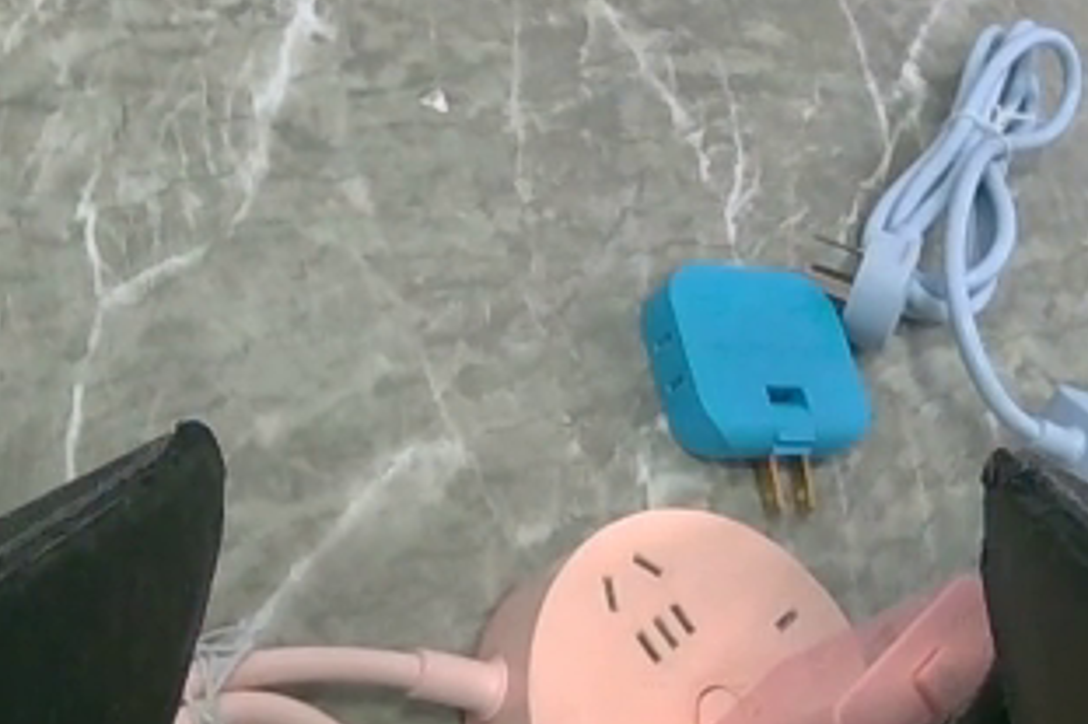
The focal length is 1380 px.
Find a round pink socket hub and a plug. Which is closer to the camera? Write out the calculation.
Round pink socket hub: pixel (634, 648), depth ≈ 30.1 cm
Plug: pixel (750, 362), depth ≈ 38.6 cm
Compare the depths: 30.1 < 38.6
Closer to the camera: round pink socket hub
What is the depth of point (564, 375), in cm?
36.7
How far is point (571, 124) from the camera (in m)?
0.42
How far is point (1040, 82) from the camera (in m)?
0.59
